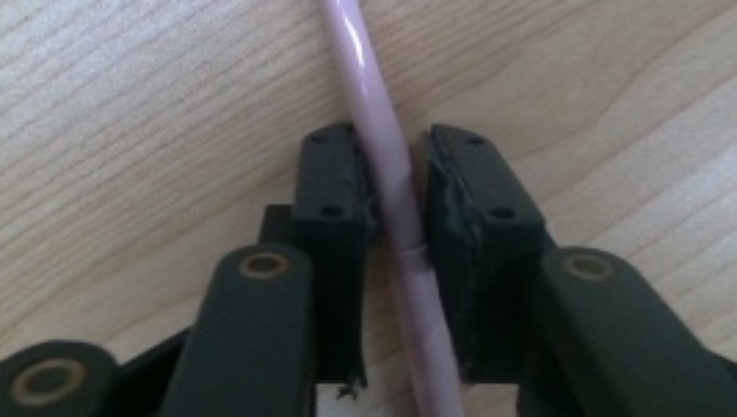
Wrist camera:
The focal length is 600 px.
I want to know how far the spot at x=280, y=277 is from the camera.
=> The spot at x=280, y=277 sits about 70 mm away.
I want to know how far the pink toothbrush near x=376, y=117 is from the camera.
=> The pink toothbrush near x=376, y=117 sits about 95 mm away.
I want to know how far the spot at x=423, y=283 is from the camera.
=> The spot at x=423, y=283 sits about 100 mm away.
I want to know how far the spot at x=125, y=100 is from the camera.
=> The spot at x=125, y=100 sits about 103 mm away.
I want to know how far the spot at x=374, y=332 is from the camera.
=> The spot at x=374, y=332 sits about 112 mm away.
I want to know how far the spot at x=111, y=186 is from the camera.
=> The spot at x=111, y=186 sits about 108 mm away.
